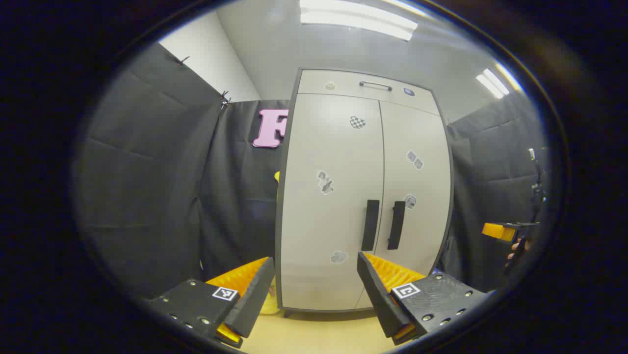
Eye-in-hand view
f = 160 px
So how far away from us is the shoe cabinet at (363, 196) in this picture? I need it in inches.
=> 15.4 inches
In three-dimensional space, how far apart are the shoe cabinet at (363, 196) and the surface at (201, 235)? I need it in inches.
=> 37.2 inches
Tell me how far into the scene the surface at (281, 102) sits, measured from the camera. I need it in inches.
=> 40.1 inches
the camera and the surface at (253, 85) less than 40 inches apart?
=> no
What is the Euclidean distance between the surface at (350, 163) and the surface at (268, 215)? I need it in inches.
=> 25.7 inches
